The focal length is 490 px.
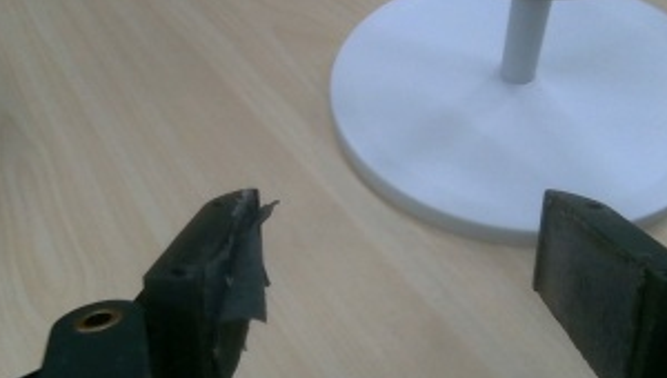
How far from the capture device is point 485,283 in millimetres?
201

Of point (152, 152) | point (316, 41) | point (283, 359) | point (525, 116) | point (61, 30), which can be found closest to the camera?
point (283, 359)

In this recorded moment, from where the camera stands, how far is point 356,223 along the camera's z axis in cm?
22.7

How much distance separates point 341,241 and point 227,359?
0.145 metres

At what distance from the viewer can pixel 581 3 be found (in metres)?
0.292

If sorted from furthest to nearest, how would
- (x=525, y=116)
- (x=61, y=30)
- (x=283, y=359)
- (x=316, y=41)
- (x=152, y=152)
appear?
1. (x=61, y=30)
2. (x=316, y=41)
3. (x=152, y=152)
4. (x=525, y=116)
5. (x=283, y=359)

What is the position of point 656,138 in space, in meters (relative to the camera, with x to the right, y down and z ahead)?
(0.155, -0.024, 0.223)

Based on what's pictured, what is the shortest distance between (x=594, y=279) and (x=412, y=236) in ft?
0.459

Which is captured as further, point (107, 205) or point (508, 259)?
point (107, 205)

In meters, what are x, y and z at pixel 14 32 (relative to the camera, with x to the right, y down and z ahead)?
(-0.238, -0.117, 0.370)

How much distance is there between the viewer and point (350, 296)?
0.206 meters

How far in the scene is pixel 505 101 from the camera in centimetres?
24.9

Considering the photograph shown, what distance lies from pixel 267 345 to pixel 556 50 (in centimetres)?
22.2

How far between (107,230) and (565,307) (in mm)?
219

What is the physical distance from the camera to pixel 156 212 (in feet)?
0.808

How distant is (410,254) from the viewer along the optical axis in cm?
21.4

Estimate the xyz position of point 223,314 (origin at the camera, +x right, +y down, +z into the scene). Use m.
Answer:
(-0.017, 0.020, 0.077)

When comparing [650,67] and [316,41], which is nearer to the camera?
[650,67]

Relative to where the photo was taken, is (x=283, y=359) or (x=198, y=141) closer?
(x=283, y=359)

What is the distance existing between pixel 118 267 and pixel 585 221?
207mm

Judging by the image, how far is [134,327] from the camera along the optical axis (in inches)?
2.53

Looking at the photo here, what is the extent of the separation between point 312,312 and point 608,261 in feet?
0.471

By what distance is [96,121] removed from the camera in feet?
0.971
